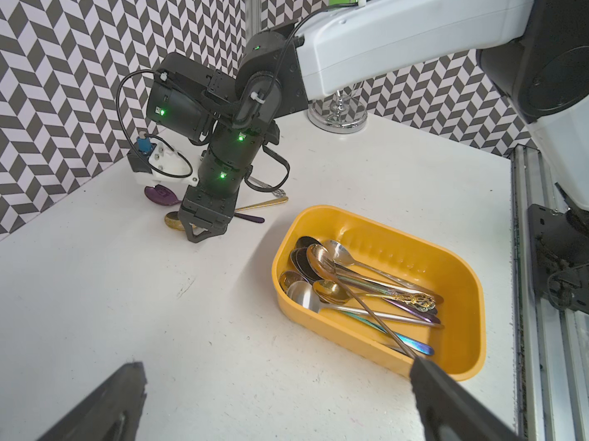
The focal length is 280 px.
Right now, the silver spoon at (340,256) is 339 millimetres from the gripper tips.
The left/right gap between the gripper fingers and the storage box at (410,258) measures 216 millimetres to the right.
The forward offset of the storage box from the gripper's fingertips along the tool axis is 261 millimetres.
